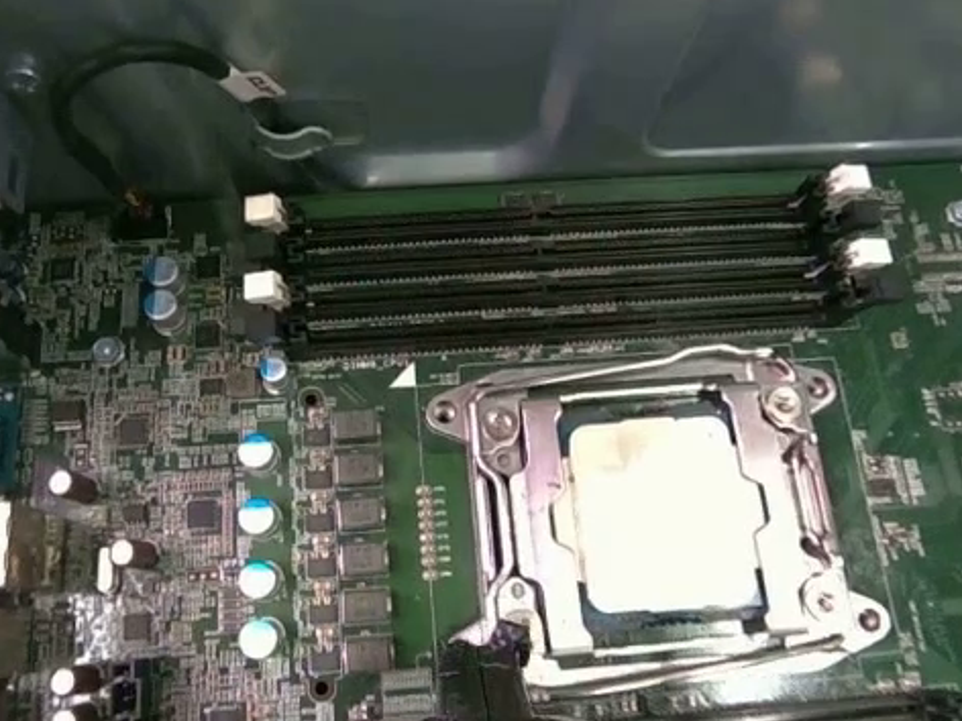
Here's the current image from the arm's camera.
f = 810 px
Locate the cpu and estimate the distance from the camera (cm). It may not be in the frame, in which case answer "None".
(671, 510), 18.7 cm
